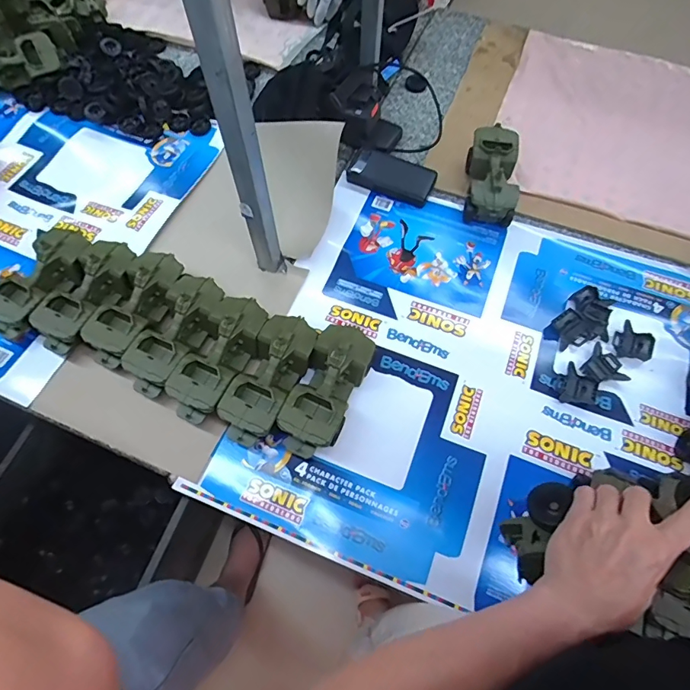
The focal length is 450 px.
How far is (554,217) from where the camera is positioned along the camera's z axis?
2.730ft

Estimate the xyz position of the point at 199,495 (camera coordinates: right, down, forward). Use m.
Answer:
(-0.195, 0.202, 0.603)

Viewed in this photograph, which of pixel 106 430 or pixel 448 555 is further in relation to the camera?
pixel 106 430

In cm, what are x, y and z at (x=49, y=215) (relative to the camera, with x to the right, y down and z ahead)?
(-51.9, -22.8, 78.8)

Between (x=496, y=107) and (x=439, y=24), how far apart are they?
10.69 inches

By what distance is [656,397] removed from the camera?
0.660 meters

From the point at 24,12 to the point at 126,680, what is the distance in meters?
1.168

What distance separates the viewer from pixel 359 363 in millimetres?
616

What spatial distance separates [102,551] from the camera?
105.4 centimetres

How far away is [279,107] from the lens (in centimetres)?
81.3

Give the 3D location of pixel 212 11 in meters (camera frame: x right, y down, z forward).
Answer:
(-0.115, -0.287, 0.387)

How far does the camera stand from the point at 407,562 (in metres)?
0.572

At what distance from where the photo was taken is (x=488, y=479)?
0.611 metres

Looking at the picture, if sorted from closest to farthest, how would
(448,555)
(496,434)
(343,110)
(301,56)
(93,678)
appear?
1. (93,678)
2. (448,555)
3. (496,434)
4. (343,110)
5. (301,56)

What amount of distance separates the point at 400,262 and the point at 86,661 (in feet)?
2.142

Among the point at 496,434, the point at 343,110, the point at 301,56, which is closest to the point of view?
the point at 496,434

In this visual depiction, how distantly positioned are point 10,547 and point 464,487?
1.048 m

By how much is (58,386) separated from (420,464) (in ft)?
1.779

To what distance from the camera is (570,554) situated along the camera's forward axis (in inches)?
13.51

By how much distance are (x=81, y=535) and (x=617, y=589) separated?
45.35 inches

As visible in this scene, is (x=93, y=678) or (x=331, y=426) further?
(x=331, y=426)

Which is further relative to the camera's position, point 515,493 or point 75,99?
point 75,99

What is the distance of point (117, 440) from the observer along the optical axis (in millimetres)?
640
